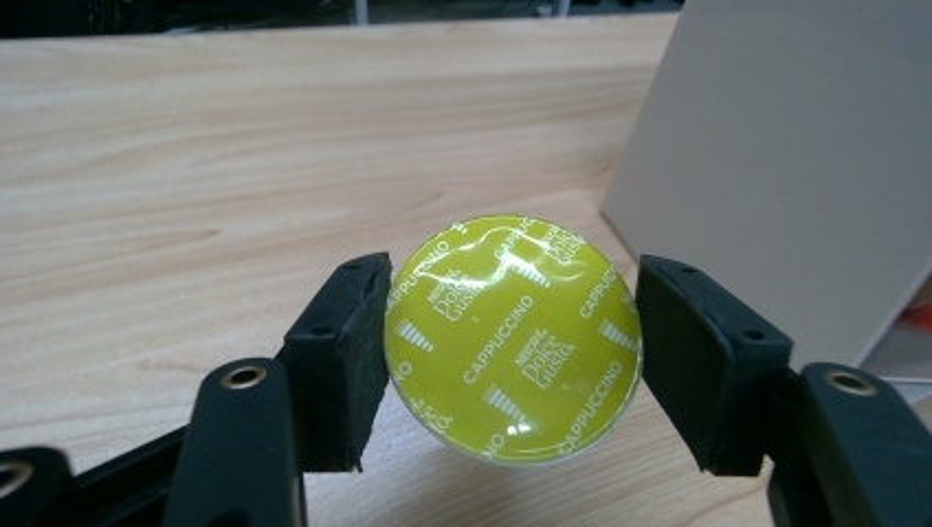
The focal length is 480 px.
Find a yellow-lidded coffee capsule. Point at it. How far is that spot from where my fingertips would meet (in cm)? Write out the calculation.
Where the fingertips would meet: pixel (506, 295), depth ≈ 11.4 cm
Yellow-lidded coffee capsule: pixel (513, 323), depth ≈ 8.3 cm
Ahead = object depth − fingertip depth = 8.3 − 11.4 = -3.1 cm
Right of the fingertips ≈ -0.1 cm
Down from the fingertips ≈ 0.3 cm
Total distance = √(ahead² + right² + down²) = √((-3.1)² + (-0.1)² + 0.3²) = 3.1 cm
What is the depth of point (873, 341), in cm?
12.6
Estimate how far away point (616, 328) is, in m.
0.085
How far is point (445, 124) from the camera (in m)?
0.264
